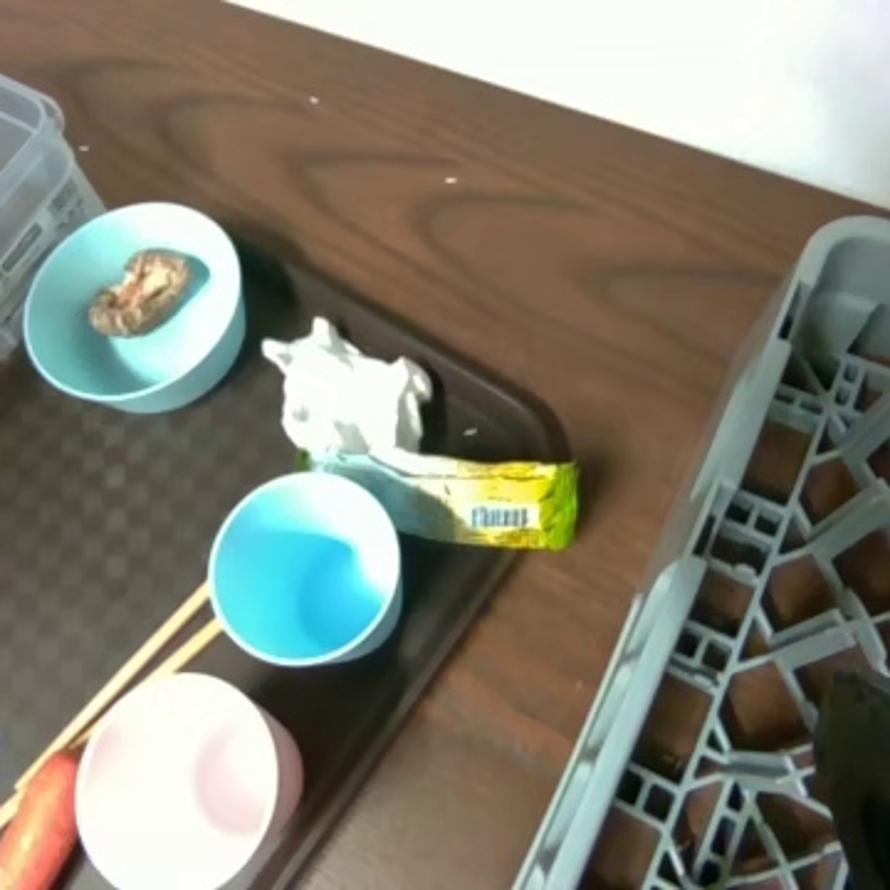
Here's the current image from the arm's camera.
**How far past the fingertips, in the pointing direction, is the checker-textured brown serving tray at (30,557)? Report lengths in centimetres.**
28.9 centimeters.

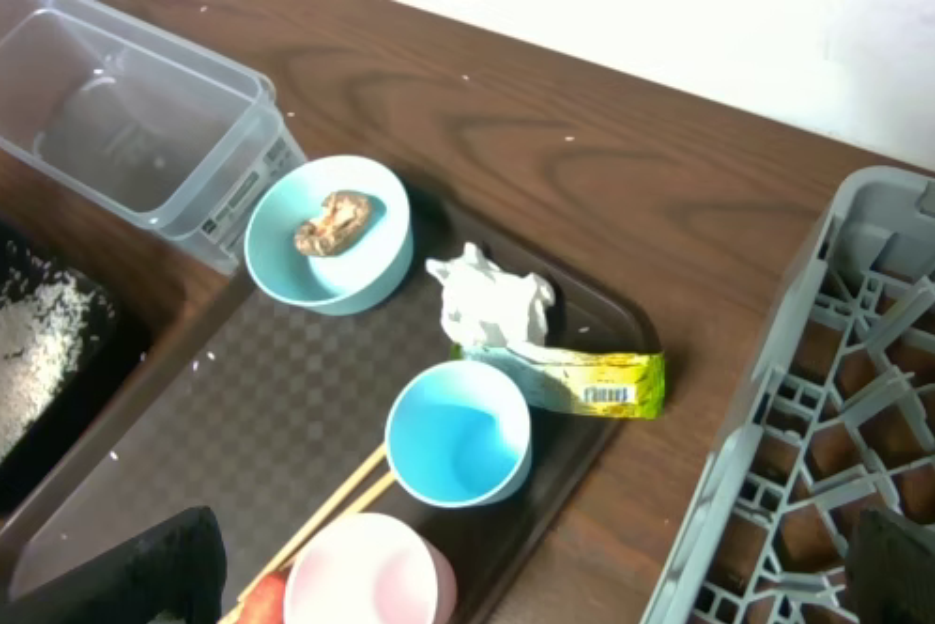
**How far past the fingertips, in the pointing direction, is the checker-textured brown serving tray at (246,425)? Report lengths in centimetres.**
28.8 centimeters.

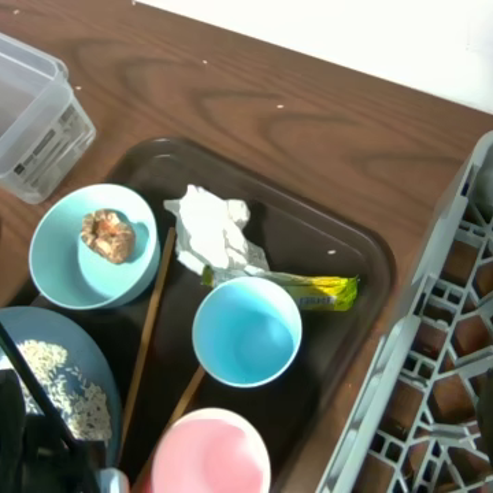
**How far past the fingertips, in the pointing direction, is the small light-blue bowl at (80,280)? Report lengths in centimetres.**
29.9 centimeters.

